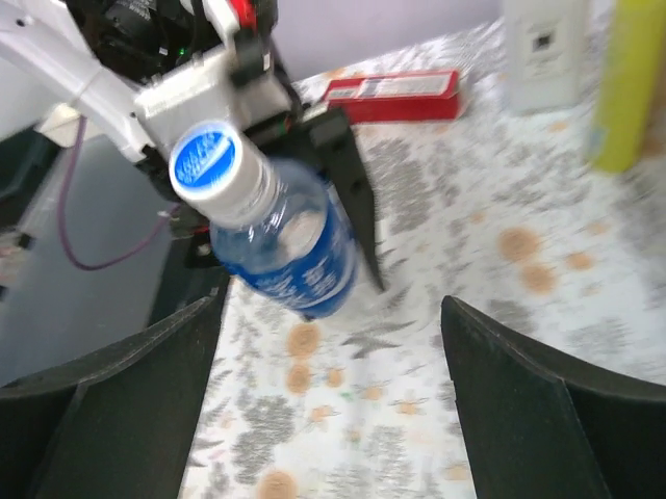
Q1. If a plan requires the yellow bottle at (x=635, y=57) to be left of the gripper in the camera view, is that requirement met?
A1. No

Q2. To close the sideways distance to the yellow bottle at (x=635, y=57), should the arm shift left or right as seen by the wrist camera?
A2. Right

